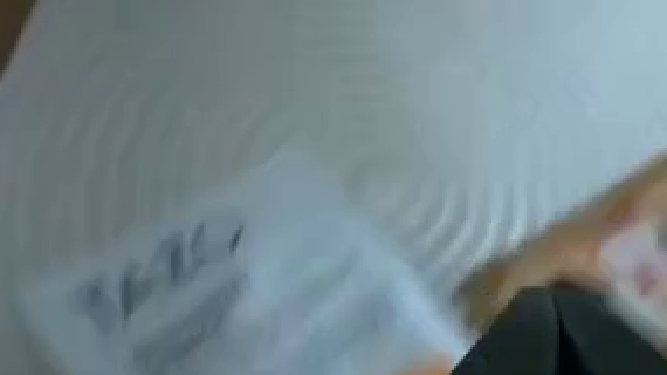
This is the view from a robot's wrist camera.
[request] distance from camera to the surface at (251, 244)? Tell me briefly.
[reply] 17.3 cm.
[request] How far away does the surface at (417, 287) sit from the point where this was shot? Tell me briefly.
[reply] Estimated at 17.1 cm.
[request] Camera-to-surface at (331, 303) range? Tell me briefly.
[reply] Approximately 16.8 cm.
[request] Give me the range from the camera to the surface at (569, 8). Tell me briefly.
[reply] Somewhere near 21.7 cm.
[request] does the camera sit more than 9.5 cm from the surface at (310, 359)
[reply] Yes
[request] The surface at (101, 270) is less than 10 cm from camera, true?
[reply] No
